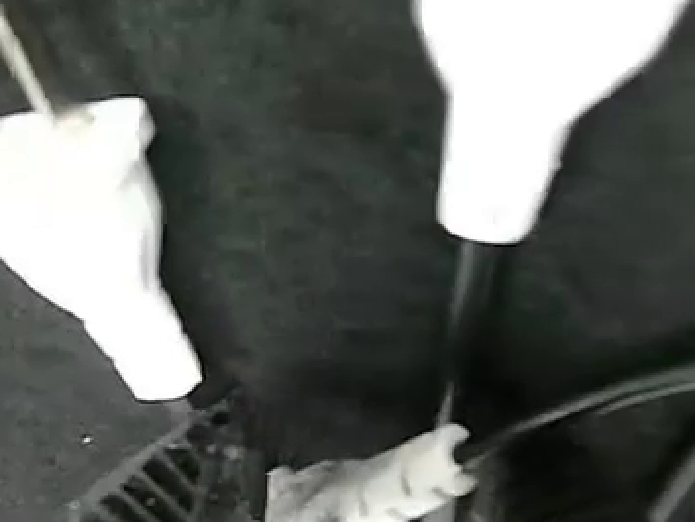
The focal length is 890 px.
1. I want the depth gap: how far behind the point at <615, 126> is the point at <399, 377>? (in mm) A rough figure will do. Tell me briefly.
Approximately 28 mm.
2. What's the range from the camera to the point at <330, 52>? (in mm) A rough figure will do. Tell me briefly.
Looks like 87 mm.
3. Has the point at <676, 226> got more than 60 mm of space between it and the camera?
Yep.
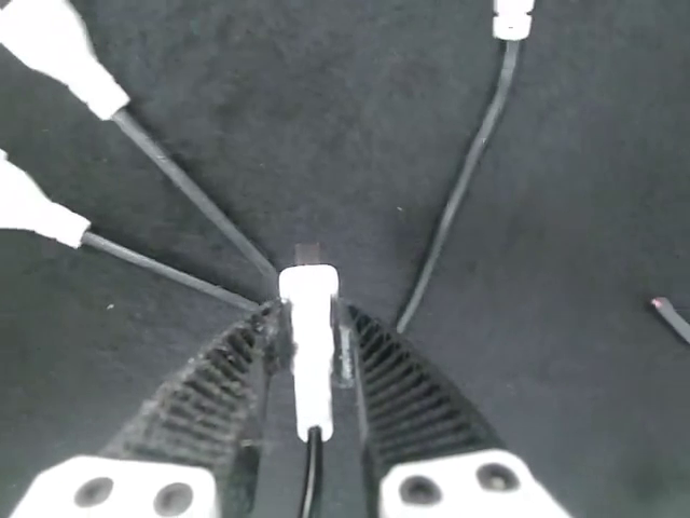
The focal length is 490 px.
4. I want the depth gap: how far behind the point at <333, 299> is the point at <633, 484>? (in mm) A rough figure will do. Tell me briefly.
Approximately 79 mm.
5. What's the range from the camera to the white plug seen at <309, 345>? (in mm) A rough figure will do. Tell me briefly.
Looks like 128 mm.
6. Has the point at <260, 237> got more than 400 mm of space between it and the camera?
Nope.
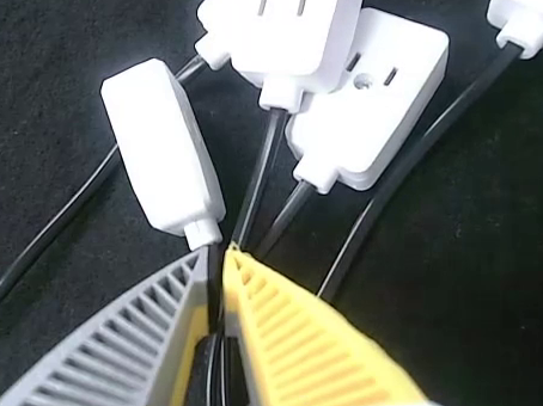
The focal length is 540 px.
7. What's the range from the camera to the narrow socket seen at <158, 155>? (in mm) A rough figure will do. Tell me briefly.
Looks like 156 mm.
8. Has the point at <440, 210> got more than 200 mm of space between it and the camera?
Nope.
